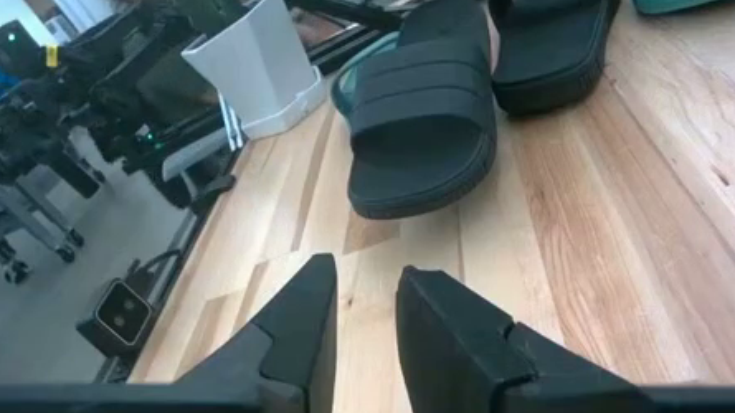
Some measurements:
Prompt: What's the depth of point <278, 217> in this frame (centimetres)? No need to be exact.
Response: Close to 49cm.

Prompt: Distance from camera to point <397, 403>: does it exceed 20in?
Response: Nope

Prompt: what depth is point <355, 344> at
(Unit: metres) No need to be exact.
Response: It's about 0.32m away.

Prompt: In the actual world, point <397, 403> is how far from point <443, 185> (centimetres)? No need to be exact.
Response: Just about 12cm.

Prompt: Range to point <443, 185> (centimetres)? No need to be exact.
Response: It's about 32cm away.

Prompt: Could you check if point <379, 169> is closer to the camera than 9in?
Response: Nope

